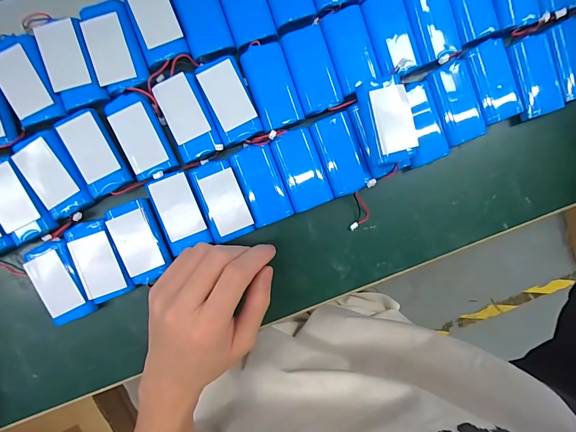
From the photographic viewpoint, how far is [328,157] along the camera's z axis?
0.998ft

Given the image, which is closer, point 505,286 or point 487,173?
point 487,173

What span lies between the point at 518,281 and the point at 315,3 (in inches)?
43.74

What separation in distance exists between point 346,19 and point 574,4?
198 mm

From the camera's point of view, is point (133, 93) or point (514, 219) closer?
point (133, 93)

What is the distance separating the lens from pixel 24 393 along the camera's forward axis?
29.8 cm

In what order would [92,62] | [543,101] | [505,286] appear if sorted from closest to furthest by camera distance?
1. [92,62]
2. [543,101]
3. [505,286]

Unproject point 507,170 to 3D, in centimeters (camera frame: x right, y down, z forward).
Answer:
(20.5, -4.2, 33.0)

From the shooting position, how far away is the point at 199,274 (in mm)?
244

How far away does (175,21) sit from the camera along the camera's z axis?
0.282 meters

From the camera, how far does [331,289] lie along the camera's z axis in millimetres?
319

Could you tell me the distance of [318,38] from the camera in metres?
0.300

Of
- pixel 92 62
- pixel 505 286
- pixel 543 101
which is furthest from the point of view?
pixel 505 286

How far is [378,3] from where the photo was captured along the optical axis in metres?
0.302

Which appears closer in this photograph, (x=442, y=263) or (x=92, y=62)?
(x=92, y=62)

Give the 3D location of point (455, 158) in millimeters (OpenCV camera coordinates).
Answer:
(155, -52, 326)

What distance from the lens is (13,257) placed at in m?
0.287

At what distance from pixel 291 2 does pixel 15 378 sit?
1.333 ft

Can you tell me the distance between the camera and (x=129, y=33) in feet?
0.925

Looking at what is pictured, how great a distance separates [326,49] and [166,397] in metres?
0.316

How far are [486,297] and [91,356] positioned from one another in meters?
1.119

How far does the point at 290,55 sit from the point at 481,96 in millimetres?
170

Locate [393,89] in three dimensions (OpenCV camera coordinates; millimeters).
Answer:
(84, -100, 282)
